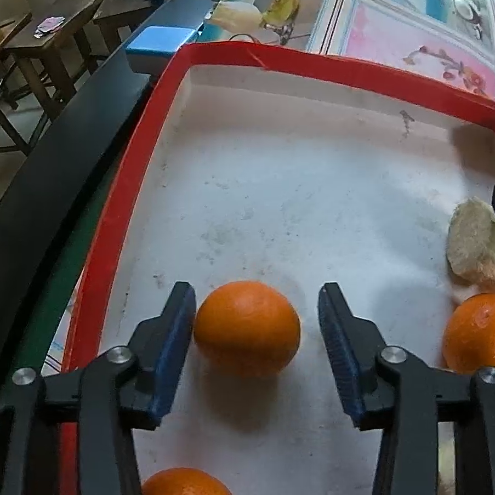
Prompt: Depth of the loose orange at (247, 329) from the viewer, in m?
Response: approx. 0.094 meters

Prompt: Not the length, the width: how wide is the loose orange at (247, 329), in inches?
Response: approx. 1.3 inches

